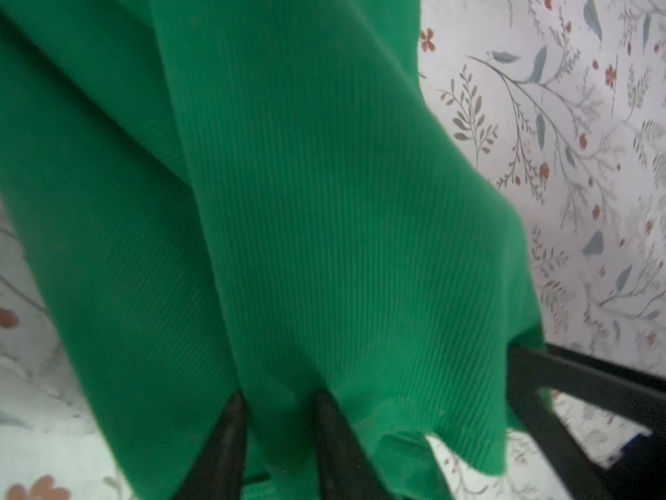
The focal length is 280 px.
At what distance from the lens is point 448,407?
0.357 ft

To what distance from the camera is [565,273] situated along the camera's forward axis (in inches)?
9.83

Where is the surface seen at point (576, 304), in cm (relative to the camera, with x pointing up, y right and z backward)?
(-4.0, 19.0, -26.2)

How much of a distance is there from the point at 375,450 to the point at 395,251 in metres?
0.079

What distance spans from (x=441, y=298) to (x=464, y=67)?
148mm

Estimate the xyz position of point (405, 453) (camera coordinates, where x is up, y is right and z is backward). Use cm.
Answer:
(-8.0, 2.9, -12.5)

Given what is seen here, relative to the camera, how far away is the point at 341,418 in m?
0.079

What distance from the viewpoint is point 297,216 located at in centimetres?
7.6

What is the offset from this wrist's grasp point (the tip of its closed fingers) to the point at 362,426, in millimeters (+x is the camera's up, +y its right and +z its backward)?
(-9, 27, -12)

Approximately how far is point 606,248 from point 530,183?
0.116 metres

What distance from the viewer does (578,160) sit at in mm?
248

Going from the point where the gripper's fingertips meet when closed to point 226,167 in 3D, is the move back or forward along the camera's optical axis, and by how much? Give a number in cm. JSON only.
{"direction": "back", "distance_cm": 2.2}

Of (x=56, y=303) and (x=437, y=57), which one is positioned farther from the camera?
(x=437, y=57)

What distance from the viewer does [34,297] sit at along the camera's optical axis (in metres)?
0.080

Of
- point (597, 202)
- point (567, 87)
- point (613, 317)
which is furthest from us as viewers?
point (613, 317)

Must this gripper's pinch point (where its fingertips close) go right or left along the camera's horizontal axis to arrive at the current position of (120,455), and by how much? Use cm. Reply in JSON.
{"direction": "left", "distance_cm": 5.5}

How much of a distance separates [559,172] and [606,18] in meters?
0.121

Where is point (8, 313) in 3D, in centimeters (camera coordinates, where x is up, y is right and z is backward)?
(-2.0, -10.9, -7.6)

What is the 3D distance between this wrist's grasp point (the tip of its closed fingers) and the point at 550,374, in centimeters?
9.8

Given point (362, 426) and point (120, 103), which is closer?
point (120, 103)

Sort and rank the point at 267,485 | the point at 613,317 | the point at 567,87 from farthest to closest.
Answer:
the point at 613,317, the point at 567,87, the point at 267,485

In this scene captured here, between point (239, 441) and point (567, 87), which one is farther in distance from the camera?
point (567, 87)

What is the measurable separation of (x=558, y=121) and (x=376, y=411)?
0.236 metres

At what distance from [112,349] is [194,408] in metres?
0.033

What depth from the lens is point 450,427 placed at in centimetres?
11.2

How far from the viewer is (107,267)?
0.252 feet

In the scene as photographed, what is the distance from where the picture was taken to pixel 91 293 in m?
0.077
